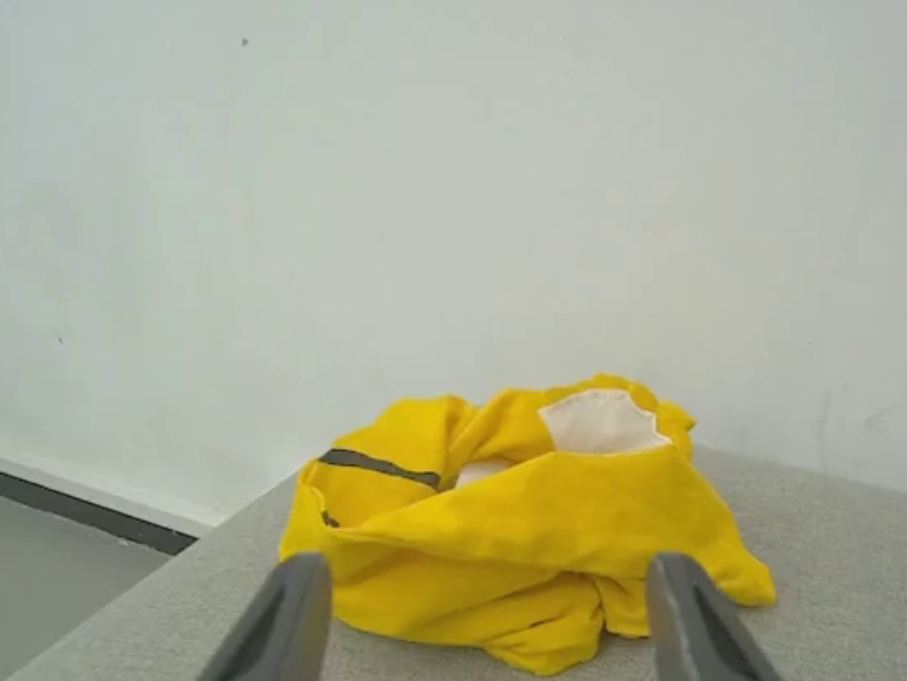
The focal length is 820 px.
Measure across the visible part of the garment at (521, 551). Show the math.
Physical size: about 10.9 cm
Endpoints: (475, 405), (559, 672)
Apparent size = sqrt((559 - 475)^2 + (672 - 405)^2) = 280 px
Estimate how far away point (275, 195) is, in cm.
73.1
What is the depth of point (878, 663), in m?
0.312
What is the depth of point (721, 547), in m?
0.341
